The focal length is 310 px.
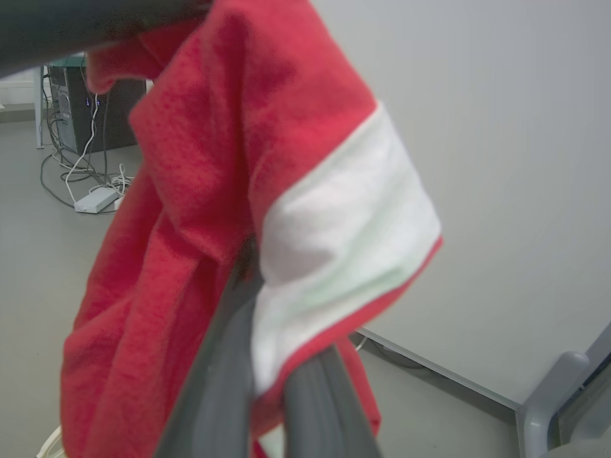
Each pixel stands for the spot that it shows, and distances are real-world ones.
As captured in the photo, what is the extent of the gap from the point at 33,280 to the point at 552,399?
122.8cm

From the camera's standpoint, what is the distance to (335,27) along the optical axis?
21.58 inches

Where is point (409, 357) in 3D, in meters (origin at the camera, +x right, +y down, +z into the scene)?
(0.230, 0.286, 0.720)

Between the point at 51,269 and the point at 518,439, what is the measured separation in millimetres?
1180

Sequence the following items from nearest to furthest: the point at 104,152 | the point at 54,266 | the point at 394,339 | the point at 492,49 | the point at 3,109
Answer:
the point at 492,49 < the point at 394,339 < the point at 54,266 < the point at 104,152 < the point at 3,109

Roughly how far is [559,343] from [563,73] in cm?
43.8

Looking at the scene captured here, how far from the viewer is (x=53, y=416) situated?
49.7 cm

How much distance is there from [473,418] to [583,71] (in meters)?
0.66

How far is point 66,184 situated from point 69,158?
324 mm

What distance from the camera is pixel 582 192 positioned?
19.07 inches

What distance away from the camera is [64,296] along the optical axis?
0.74 metres

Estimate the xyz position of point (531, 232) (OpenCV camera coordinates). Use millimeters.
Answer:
(361, 5, 532)

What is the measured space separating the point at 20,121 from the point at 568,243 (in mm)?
2976

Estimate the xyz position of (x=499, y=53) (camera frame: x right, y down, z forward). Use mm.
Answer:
(281, -256, 470)

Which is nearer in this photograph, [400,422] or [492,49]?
[492,49]

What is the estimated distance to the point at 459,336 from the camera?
25.52 inches

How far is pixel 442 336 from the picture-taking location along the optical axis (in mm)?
666

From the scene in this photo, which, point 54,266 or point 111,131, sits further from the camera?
point 111,131

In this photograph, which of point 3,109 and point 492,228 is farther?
point 3,109

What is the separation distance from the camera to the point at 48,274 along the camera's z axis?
0.79m

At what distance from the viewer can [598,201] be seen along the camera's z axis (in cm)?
48.0

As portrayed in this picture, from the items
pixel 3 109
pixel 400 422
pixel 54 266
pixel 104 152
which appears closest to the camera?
pixel 400 422

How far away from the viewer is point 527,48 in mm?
454
